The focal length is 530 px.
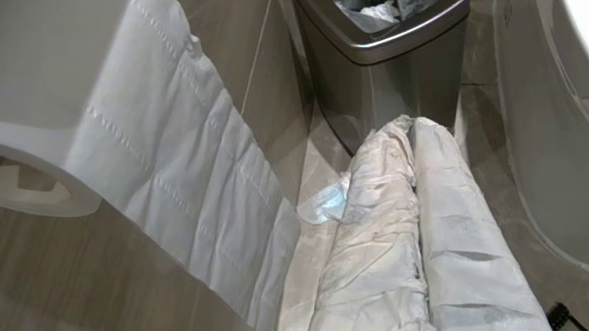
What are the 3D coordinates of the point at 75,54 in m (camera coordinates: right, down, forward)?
(-0.078, -0.040, 0.200)

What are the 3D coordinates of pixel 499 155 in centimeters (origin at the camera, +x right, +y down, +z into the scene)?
(33.7, -1.7, 83.9)

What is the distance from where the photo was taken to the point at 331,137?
2.982 ft

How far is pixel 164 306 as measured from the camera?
0.445 m

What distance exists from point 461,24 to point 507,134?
290 mm

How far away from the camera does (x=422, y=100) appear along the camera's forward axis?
710 mm

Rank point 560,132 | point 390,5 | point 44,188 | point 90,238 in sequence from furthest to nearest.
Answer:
point 390,5 > point 560,132 > point 90,238 > point 44,188

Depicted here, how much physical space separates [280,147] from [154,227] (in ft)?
1.689

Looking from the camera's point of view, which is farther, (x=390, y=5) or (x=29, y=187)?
(x=390, y=5)

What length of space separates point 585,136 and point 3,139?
1.501 feet

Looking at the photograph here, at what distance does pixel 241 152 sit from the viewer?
0.339 metres

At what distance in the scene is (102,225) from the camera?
360 millimetres

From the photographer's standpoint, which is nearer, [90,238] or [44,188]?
[44,188]

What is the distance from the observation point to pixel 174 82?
25.4 cm

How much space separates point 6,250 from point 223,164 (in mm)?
118

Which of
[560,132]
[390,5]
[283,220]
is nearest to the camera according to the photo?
[283,220]

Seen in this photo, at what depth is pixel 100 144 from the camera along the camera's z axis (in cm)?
20.0

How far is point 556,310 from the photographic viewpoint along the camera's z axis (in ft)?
2.275

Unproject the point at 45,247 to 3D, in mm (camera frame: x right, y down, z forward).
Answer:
(-139, 46, 312)

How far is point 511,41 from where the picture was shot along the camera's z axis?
0.833 meters

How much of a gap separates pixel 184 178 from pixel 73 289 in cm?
12.6

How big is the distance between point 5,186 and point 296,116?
63.9cm
